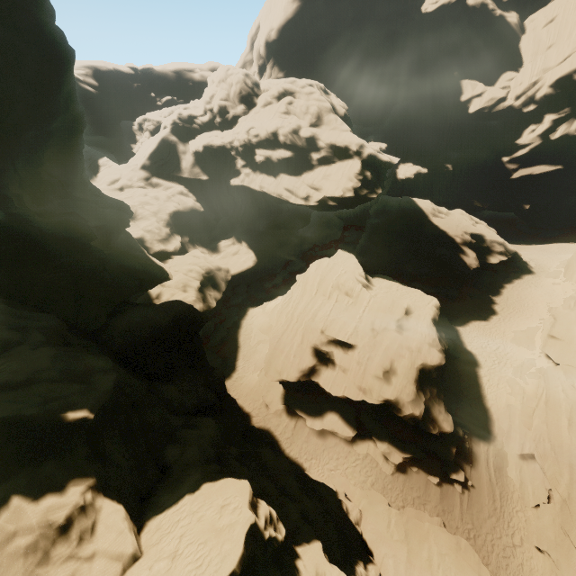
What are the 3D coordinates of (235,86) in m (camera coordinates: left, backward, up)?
(8.40, -45.94, 32.08)

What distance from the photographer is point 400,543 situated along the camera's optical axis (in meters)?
15.1

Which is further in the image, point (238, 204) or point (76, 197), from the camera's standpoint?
point (238, 204)

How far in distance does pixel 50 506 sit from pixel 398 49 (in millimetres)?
90925

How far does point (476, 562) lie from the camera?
580 inches

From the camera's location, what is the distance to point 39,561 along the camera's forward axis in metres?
8.42

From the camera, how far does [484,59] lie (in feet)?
199

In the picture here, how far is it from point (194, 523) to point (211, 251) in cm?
3407

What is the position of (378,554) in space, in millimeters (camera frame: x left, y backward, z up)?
(-4623, -14719, -13638)

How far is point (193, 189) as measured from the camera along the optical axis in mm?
45219

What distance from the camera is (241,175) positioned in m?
42.2

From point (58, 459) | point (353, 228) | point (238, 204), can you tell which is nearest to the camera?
point (58, 459)

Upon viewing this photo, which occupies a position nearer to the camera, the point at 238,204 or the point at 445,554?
the point at 445,554

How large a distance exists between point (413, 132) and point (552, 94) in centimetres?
2285

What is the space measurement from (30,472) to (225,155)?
43825mm

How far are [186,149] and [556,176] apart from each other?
68204 mm

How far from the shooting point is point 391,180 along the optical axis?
204 feet

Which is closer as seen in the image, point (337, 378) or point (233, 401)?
point (233, 401)

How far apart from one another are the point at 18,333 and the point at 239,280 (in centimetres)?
2746

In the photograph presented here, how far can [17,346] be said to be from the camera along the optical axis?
12.9 meters

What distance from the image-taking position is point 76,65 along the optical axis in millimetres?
54688

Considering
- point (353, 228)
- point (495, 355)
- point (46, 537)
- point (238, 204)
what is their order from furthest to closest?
1. point (353, 228)
2. point (238, 204)
3. point (495, 355)
4. point (46, 537)

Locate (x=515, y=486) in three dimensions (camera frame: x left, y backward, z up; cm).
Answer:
(-1610, -2041, -1406)
